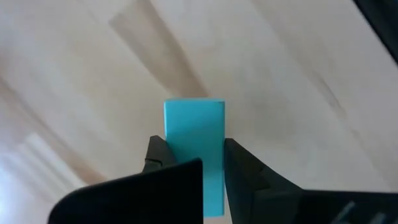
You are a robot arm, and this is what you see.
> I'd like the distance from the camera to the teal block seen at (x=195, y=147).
~10.1 cm.
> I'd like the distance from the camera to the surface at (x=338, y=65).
~14.0 cm.
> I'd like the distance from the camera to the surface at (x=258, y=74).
~14.3 cm.
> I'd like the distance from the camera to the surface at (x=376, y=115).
~14.4 cm.
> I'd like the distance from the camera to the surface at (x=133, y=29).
~14.2 cm.
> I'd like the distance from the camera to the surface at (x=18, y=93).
~15.1 cm.
